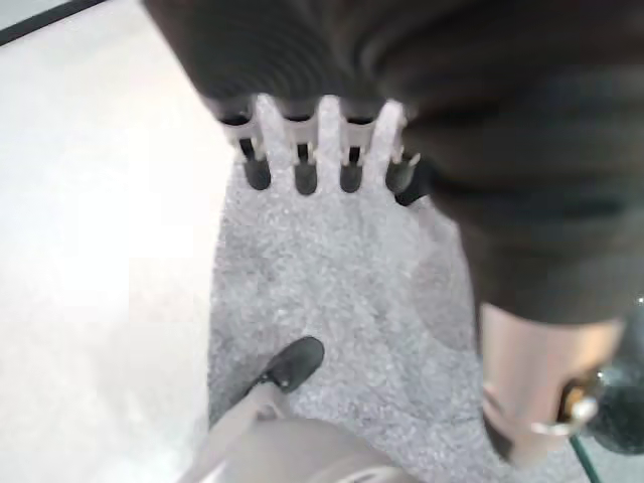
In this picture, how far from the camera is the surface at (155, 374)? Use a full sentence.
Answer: The surface at (155, 374) sits 55.8cm from the camera.
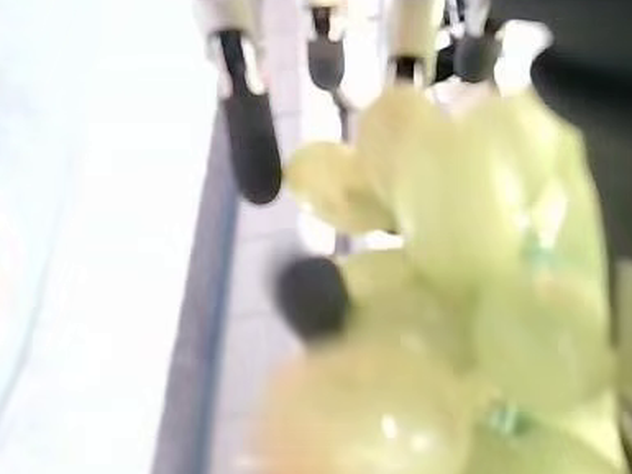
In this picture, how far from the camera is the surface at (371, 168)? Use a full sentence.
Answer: The surface at (371, 168) sits 10.1cm from the camera.
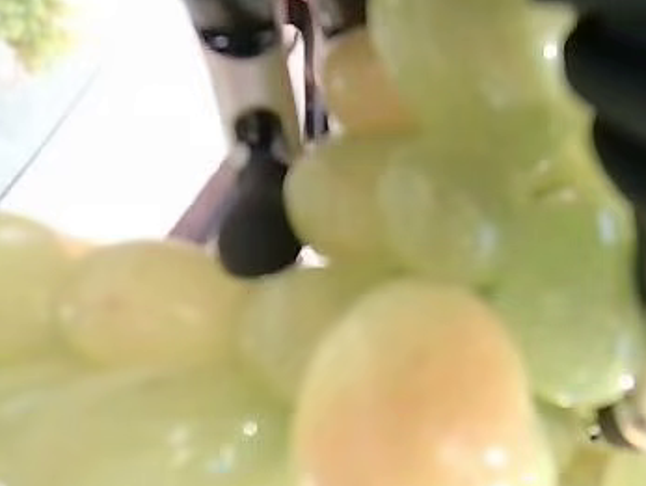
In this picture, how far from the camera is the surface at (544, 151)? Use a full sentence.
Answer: The surface at (544, 151) sits 7.6cm from the camera.
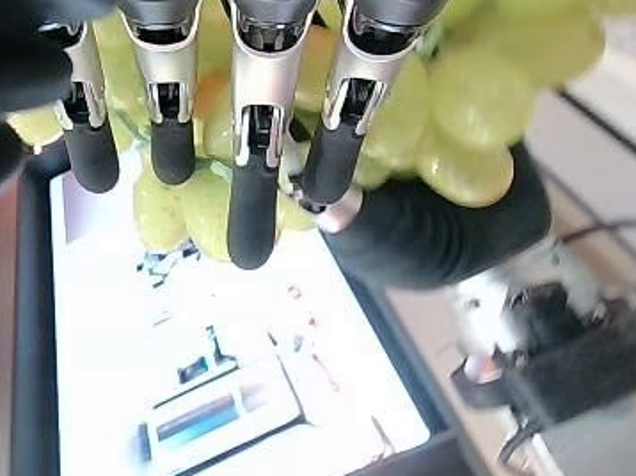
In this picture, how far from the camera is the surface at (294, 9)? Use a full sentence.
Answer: The surface at (294, 9) sits 9.5cm from the camera.
